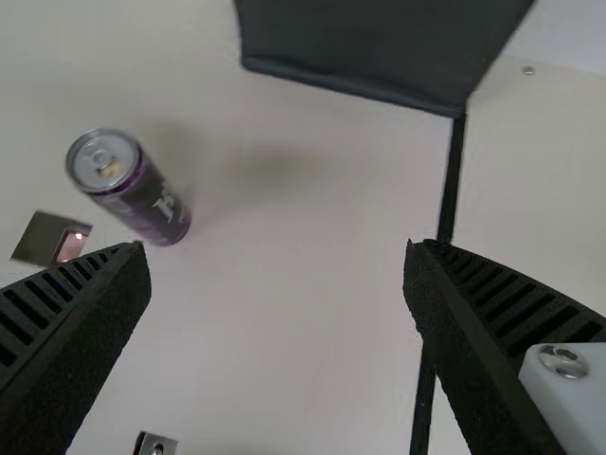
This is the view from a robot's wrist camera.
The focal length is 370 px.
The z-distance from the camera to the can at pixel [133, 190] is 0.291m.
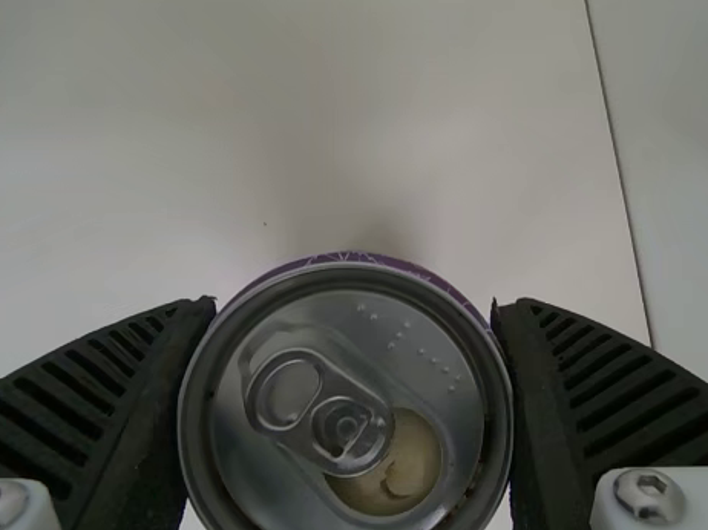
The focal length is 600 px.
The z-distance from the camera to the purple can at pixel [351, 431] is 0.093m.
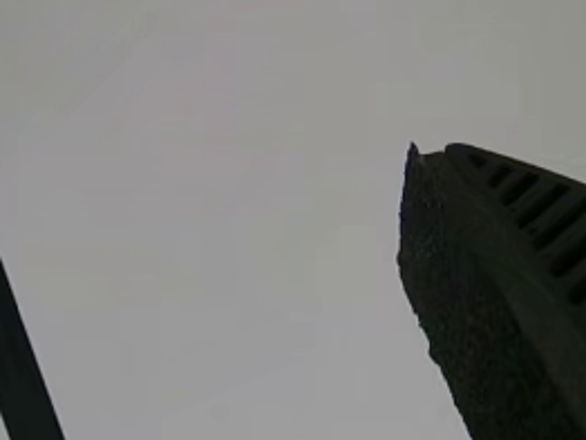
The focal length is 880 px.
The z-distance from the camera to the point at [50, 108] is 0.309m.
